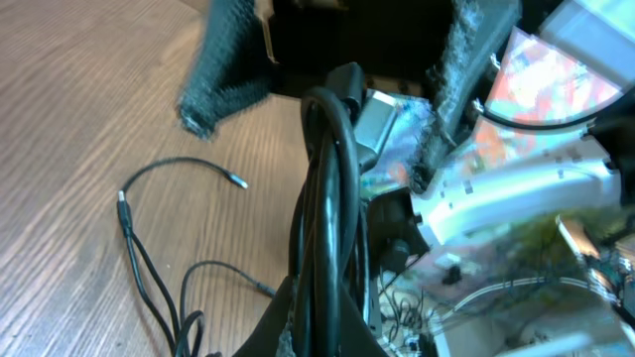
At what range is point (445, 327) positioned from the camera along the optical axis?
1.641 metres

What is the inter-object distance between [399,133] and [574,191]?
0.712m

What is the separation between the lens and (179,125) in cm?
51.2

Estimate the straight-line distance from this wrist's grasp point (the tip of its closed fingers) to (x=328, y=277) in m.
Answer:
0.023

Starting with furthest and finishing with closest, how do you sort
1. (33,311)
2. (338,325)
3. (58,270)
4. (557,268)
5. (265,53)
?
(557,268), (58,270), (33,311), (265,53), (338,325)

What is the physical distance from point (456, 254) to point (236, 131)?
1265 mm

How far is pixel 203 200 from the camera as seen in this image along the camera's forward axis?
1.483 feet

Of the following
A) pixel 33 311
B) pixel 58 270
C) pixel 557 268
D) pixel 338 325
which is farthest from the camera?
pixel 557 268

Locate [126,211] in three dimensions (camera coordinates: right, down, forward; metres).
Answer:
(-0.231, 0.040, 0.386)

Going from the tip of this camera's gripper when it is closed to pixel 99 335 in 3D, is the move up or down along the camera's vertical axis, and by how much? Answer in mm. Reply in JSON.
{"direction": "down", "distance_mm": 115}

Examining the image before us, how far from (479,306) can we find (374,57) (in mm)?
1343

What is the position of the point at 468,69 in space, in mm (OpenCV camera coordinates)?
(53, -39, 113)

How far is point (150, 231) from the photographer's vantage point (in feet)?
1.270

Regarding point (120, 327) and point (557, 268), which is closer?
point (120, 327)

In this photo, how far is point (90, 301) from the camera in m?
0.315

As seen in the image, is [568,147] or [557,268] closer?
[568,147]

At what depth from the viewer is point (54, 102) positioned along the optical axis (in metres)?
0.422

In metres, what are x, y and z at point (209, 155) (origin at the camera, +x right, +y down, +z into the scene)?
(-0.171, -0.037, 0.508)

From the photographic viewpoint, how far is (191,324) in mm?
350

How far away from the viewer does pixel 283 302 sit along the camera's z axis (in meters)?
0.075

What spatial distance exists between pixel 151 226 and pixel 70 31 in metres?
0.374

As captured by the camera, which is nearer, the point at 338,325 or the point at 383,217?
the point at 338,325

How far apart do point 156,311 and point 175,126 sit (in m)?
0.284

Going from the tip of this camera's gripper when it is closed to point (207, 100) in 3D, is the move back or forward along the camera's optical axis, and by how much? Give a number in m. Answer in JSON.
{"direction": "forward", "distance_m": 0.047}

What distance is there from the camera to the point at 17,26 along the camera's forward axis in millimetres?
467

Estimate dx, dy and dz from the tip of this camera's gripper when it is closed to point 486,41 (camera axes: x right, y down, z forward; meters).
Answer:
(0.062, -0.084, 0.021)

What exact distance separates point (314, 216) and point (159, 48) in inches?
25.57
